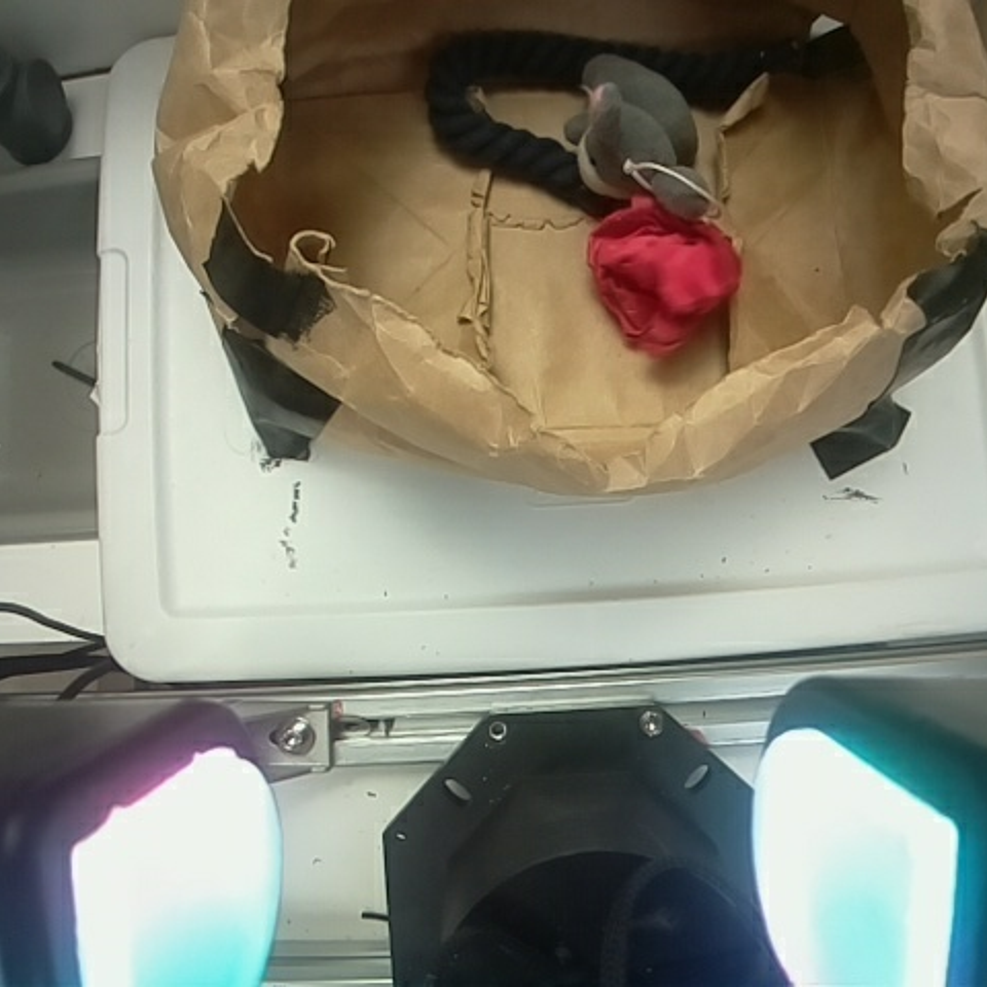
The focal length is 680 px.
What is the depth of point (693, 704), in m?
0.27
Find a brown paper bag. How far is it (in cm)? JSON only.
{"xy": [428, 288], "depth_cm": 28.8}
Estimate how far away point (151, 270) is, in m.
0.30
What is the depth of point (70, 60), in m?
0.31
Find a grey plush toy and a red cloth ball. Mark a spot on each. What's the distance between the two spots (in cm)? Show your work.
Grey plush toy: at (634, 134), depth ≈ 24.1 cm
Red cloth ball: at (667, 268), depth ≈ 24.9 cm
Gap in the image plane ≈ 4.8 cm
Depth gap = 24.9 - 24.1 = 0.8 cm
Distance = sqrt(gap in the image plane^2 + depth gap^2) = sqrt(4.8^2 + 0.8^2) = 4.9 cm
